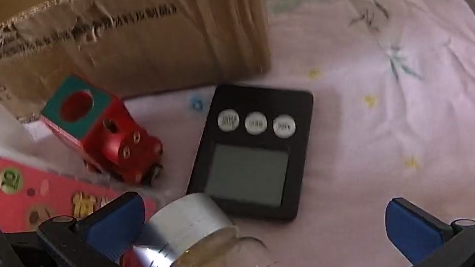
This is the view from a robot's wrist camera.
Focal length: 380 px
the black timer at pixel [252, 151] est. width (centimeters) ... 5.1
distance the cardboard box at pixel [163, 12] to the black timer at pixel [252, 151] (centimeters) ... 7.6
